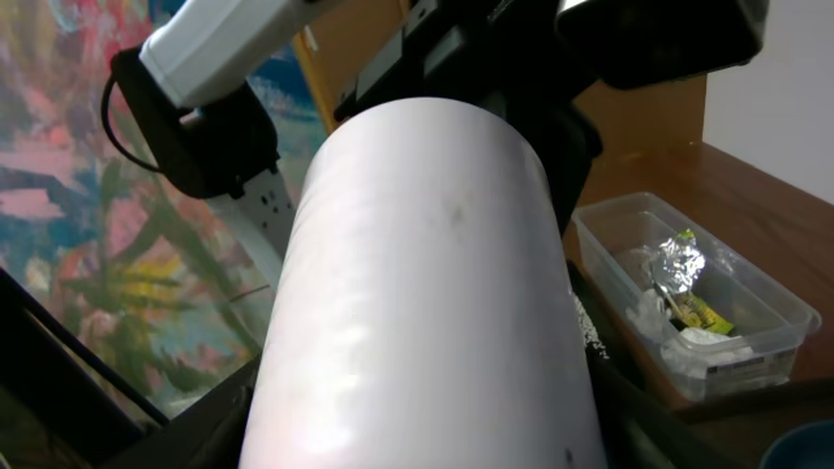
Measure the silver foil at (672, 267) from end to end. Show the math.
True size ≈ 7.4 cm
Endpoints: (653, 277), (702, 253)
Apparent size = √((702 - 653)² + (277 - 253)²) = 55 px
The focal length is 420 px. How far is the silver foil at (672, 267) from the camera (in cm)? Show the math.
Distance = focal length × true size / apparent size = 420 × 7.4 / 55 = 56.5 cm
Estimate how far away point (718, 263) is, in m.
0.54
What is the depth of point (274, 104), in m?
0.94
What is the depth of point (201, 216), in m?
1.08
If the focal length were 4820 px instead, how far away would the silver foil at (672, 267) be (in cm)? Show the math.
Distance = focal length × true size / apparent size = 4820 × 7.4 / 55 = 648.5 cm
